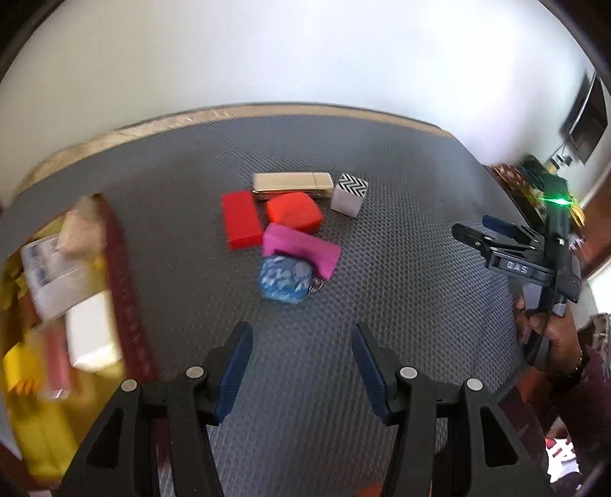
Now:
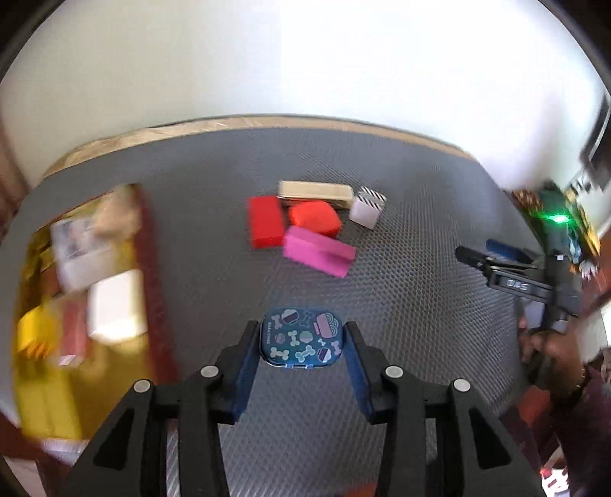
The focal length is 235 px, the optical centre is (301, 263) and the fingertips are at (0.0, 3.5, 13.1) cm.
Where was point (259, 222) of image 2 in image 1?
[235, 221]
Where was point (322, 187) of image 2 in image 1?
[300, 176]
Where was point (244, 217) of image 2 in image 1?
[218, 218]
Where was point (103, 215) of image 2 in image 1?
[70, 233]
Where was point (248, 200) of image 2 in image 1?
[221, 198]
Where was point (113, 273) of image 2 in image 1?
[87, 296]
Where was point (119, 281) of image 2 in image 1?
[94, 303]
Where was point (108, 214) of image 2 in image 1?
[74, 231]
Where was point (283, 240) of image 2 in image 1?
[261, 239]
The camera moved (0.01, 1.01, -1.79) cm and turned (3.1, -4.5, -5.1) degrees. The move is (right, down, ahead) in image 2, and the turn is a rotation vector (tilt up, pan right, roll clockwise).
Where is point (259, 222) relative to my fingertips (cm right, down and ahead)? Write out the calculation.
In image 1: (235, 221)
Lens distortion: small
With the camera's turn undone = (235, 221) rotated by (-3.1, 4.5, 5.1) degrees = (258, 230)
Disparity in y = 230 - 222 = 8 px, too small to triangulate
Depth ≈ 23.6 cm
Right of the camera ≈ -4.4 cm
Down from the camera ≈ -4.2 cm
Offset = (right, down, depth) - fingertips = (-4.4, -4.2, 23.6) - (0.0, 3.5, 13.1) = (-4.4, -7.7, 10.5) cm
Would closing now pinch that exact spot? no
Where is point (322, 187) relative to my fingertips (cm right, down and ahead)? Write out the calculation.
In image 1: (300, 176)
Lens distortion: small
With the camera's turn undone = (300, 176) rotated by (-3.1, 4.5, 5.1) degrees = (325, 191)
Disparity in y = 191 - 187 = 4 px, too small to triangulate
Depth ≈ 26.9 cm
Right of the camera ≈ 2.5 cm
Down from the camera ≈ -9.1 cm
Offset = (right, down, depth) - fingertips = (2.5, -9.1, 26.9) - (0.0, 3.5, 13.1) = (2.5, -12.6, 13.8) cm
Would closing now pinch that exact spot? no
